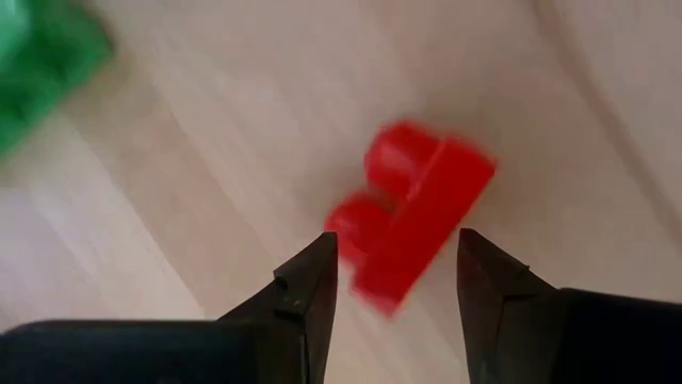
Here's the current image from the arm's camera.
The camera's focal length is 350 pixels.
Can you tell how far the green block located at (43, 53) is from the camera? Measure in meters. Roughly 0.141 meters
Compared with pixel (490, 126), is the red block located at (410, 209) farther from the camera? No
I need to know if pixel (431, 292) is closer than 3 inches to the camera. No
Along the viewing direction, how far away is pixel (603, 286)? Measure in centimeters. Roughly 13.7 centimeters
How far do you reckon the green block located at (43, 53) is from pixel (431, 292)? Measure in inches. Roughly 7.5 inches
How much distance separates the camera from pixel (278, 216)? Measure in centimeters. Roughly 15.8 centimeters
